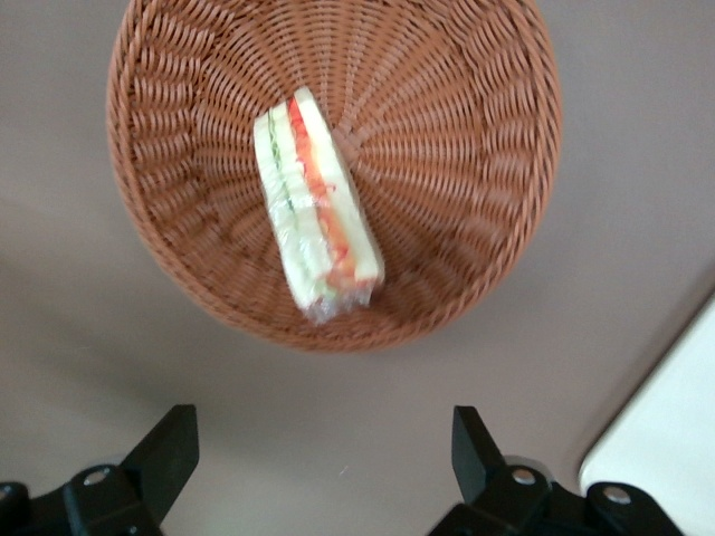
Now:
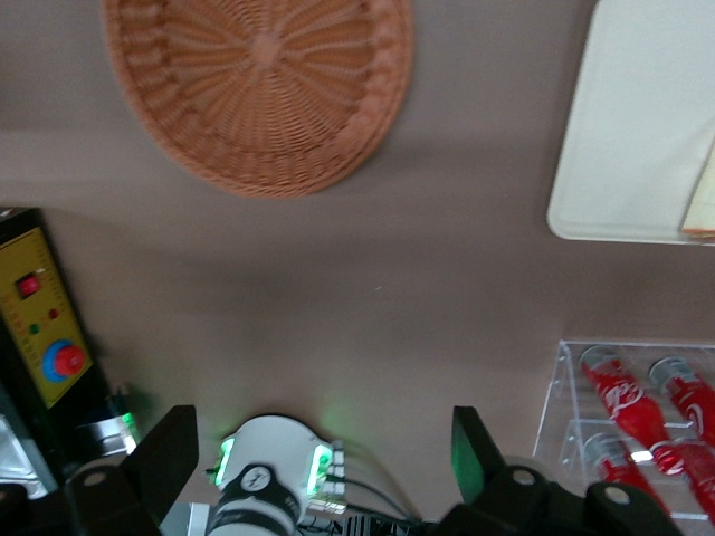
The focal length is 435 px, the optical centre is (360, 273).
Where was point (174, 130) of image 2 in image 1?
[158, 197]
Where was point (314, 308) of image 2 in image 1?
[247, 468]
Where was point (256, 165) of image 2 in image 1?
[251, 284]
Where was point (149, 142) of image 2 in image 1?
[112, 187]
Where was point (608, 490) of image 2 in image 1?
on the gripper
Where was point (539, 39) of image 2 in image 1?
[659, 277]
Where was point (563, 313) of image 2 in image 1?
out of view
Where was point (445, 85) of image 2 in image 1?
[532, 281]
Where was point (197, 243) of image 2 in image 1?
[121, 336]
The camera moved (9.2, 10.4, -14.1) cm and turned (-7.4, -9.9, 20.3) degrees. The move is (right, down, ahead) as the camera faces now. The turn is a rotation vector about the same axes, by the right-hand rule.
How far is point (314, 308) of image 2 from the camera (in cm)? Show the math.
In image 1: (247, 468)
Lens distortion: small
Without the rotation = (247, 468) rotated by (7.4, 9.9, -20.3) degrees = (386, 414)
Parallax in y = 414 - 308 = 106 px
Pixels from centre = 414 - 273 = 141 px
Depth = (focal length * move down - pixels from centre * move ahead) / parallax = (435 * 10.4 - 141 * (-14.1)) / 106 = (4524 - (-1988.1)) / 106 = 6512.1 / 106 = 61.4 cm
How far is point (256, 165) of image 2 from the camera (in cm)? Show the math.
In image 1: (251, 284)
Lens distortion: small
Without the rotation = (251, 284) rotated by (7.4, 9.9, -20.3) degrees = (327, 252)
Parallax in y = 252 - 165 = 87 px
Pixels from centre = 252 - 273 = -21 px
Depth = (focal length * move down - pixels from centre * move ahead) / parallax = (435 * 10.4 - (-21) * (-14.1)) / 87 = (4524 - 296.1) / 87 = 4227.9 / 87 = 48.6 cm
